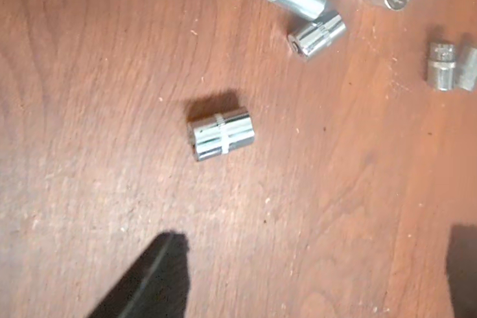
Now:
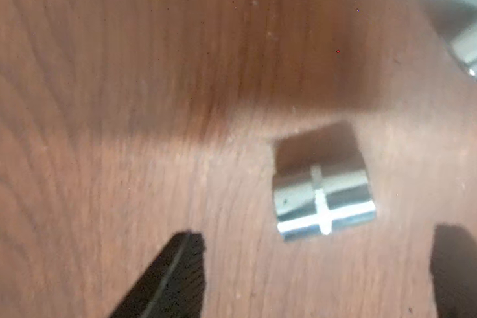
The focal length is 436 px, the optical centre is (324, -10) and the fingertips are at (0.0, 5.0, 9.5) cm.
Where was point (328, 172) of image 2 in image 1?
[226, 117]
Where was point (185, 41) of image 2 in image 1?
[139, 32]
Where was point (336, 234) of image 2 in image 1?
[229, 153]
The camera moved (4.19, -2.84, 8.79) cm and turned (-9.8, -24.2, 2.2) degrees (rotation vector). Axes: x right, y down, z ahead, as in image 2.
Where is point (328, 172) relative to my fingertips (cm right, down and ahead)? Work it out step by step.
Match in image 1: (226, 117)
Lens distortion: small
Without the rotation = (226, 117) rotated by (9.8, 24.2, -2.2) degrees = (417, 38)
Parallax in y = 38 − 172 = -134 px
Pixels from centre = 38 − (-10) = 48 px
Depth = (focal length × move down − pixels from centre × move ahead) ÷ parallax = (436 × (-2.84) − 48 × 8.79) ÷ (-134) = (-1238.24 − 421.92) ÷ (-134) = -1660.16 ÷ (-134) = 12.4 cm
Right of the camera ≈ 0.1 cm
Down from the camera ≈ 4.8 cm
Offset = (right, down, depth) − fingertips = (0.1, 4.8, 12.4) − (0.0, 5.0, 9.5) = (0.1, -0.2, 2.9) cm
Would the fingertips close on that exact spot? no
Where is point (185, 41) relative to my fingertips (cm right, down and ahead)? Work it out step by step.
Match in image 1: (139, 32)
Lens distortion: small
Without the rotation = (139, 32) rotated by (9.8, 24.2, -2.2) degrees = (334, -41)
Parallax in x = 334 − 185 = 149 px
Pixels from centre = 334 − 324 = 10 px
Depth = (focal length × move right − pixels from centre × move ahead) ÷ parallax = (436 × 4.19 − 10 × 8.79) ÷ 149 = (1826.84 − 87.9) ÷ 149 = 1738.94 ÷ 149 = 11.7 cm
Right of the camera = (x − centre x) × depth ÷ focal length = (185 − 324) × 11.7 ÷ 436 = -3.7 cm
Down from the camera = (y − centre y) × depth ÷ focal length = (41 − (-10)) × 11.7 ÷ 436 = 1.4 cm
Offset = (right, down, depth) − fingertips = (-3.7, 1.4, 11.7) − (0.0, 5.0, 9.5) = (-3.7, -3.6, 2.2) cm
Would the fingertips close on that exact spot? no
